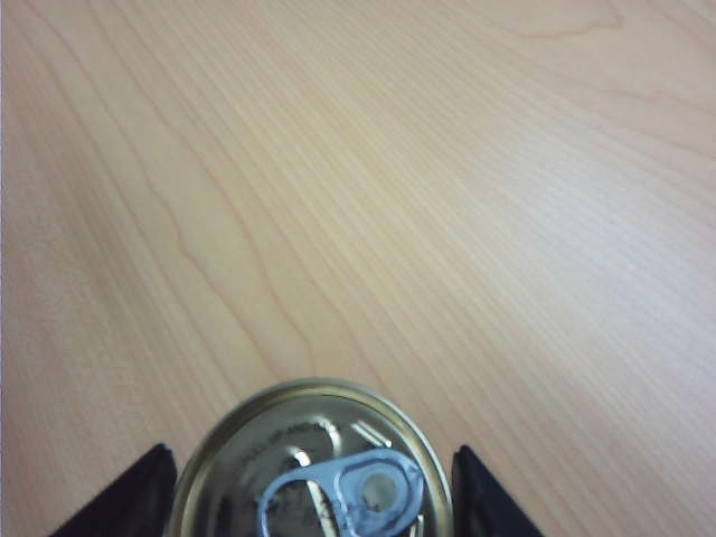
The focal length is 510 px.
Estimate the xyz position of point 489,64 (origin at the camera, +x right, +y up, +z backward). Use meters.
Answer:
(0.061, 0.100, -0.251)

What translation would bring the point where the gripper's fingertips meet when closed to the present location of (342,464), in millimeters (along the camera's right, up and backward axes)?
(5, -2, -5)

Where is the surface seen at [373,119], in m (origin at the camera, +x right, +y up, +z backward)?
(0.004, 0.072, -0.248)

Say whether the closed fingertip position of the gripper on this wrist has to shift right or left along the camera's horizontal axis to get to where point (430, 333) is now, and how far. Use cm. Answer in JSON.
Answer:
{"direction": "right", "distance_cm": 3.5}

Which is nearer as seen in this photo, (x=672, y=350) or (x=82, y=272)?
(x=672, y=350)

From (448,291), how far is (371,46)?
143 mm

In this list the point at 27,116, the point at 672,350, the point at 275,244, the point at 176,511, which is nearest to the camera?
the point at 176,511

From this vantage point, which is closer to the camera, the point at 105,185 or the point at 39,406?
the point at 39,406

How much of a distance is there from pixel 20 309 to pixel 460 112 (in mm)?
219

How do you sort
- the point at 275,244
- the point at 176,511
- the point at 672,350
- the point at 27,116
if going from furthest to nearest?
1. the point at 27,116
2. the point at 275,244
3. the point at 672,350
4. the point at 176,511

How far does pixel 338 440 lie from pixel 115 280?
6.49 inches

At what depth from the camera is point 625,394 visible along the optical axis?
180 mm

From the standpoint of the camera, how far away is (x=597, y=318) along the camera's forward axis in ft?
0.631

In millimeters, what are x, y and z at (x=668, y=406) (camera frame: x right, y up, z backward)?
(105, -48, -176)

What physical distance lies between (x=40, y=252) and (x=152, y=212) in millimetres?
54

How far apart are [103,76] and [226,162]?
10.2 centimetres

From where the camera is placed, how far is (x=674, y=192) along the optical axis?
20.8cm

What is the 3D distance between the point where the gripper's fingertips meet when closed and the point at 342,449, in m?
0.008

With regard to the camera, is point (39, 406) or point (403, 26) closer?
point (39, 406)

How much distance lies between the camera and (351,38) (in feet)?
0.893

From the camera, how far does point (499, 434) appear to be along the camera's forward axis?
0.592 feet

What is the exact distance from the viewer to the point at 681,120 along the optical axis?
222mm

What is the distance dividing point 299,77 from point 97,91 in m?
0.113

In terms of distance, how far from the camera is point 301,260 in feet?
0.725

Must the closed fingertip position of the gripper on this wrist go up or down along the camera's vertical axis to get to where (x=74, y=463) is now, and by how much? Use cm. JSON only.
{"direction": "down", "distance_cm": 3.8}

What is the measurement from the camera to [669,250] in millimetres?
199

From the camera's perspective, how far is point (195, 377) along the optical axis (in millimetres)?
204
